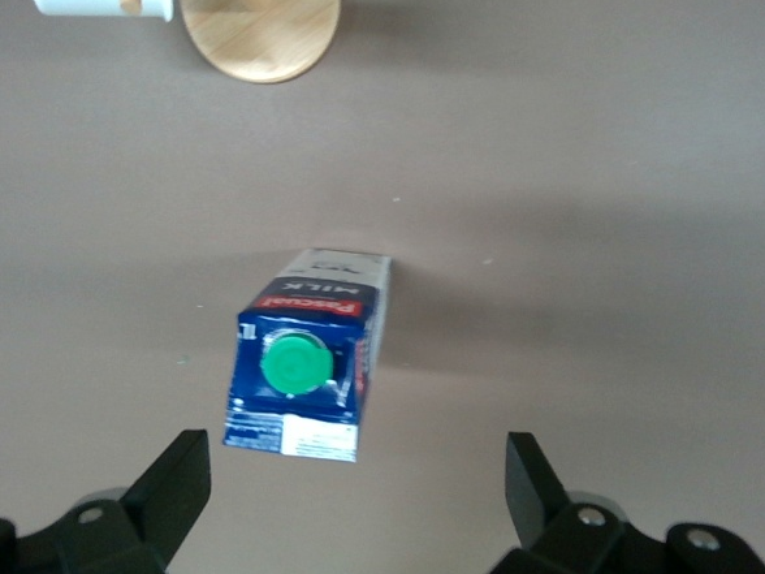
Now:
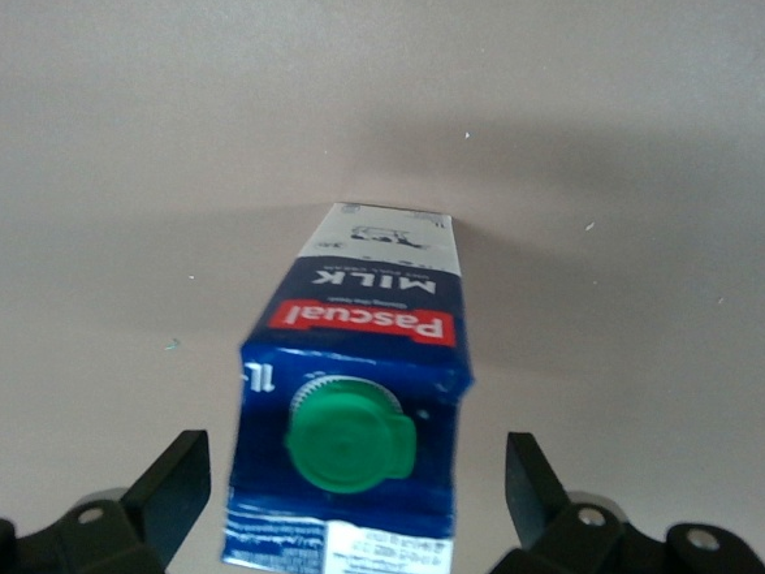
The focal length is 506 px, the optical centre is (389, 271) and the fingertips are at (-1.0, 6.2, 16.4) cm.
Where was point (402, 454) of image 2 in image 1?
[325, 372]
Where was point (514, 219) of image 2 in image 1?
[434, 258]
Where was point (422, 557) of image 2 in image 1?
[339, 437]
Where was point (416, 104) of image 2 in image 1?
[361, 180]
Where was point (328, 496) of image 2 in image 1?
[284, 400]
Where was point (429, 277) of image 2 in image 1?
[356, 287]
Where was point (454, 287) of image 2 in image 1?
[370, 292]
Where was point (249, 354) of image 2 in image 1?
[241, 319]
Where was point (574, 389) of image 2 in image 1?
[486, 386]
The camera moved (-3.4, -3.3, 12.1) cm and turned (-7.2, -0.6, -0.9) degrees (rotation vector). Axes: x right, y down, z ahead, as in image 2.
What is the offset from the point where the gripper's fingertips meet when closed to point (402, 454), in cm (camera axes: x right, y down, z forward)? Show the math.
In image 1: (325, 372)
Lens distortion: small
Corrected for the turn = (325, 372) rotated by (7.2, 0.6, 0.9) degrees = (330, 306)
Shift in y = 306 - 454 = -148 px
Pixels from centre = 306 - 271 = 35 px
Depth = (focal length × move down - pixels from centre × move ahead) / shift = (506 × (-3.3) - 35 × 12.1) / (-148) = (-1669.8 - 423.5) / (-148) = -2093.3 / (-148) = 14.1 cm
Right of the camera = (x - centre x) × depth / focal length = (402 - 389) × 14.1 / 506 = 0.4 cm
Down from the camera = (y - centre y) × depth / focal length = (454 - 271) × 14.1 / 506 = 5.1 cm
Offset = (right, down, depth) - fingertips = (0.4, 5.1, 14.1) - (-1.0, 6.2, 16.4) = (1.4, -1.1, -2.3) cm
Between the fingers? maybe
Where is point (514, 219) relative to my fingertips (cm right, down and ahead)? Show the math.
In image 1: (434, 258)
Lens distortion: small
Corrected for the turn = (434, 258) rotated by (7.2, 0.6, 0.9) degrees = (441, 195)
Shift in x = 441 - 514 = -73 px
Pixels from centre = 441 - 389 = 52 px
Depth = (focal length × move right - pixels from centre × move ahead) / shift = (506 × (-3.4) - 52 × 12.1) / (-73) = (-1720.4 - 629.2) / (-73) = -2349.6 / (-73) = 32.2 cm
Right of the camera = (x - centre x) × depth / focal length = (514 - 389) × 32.2 / 506 = 8.0 cm
Down from the camera = (y - centre y) × depth / focal length = (219 - 271) × 32.2 / 506 = -3.3 cm
Offset = (right, down, depth) - fingertips = (8.0, -3.3, 32.2) - (-1.0, 6.2, 16.4) = (9.0, -9.5, 15.8) cm
Between the fingers? no
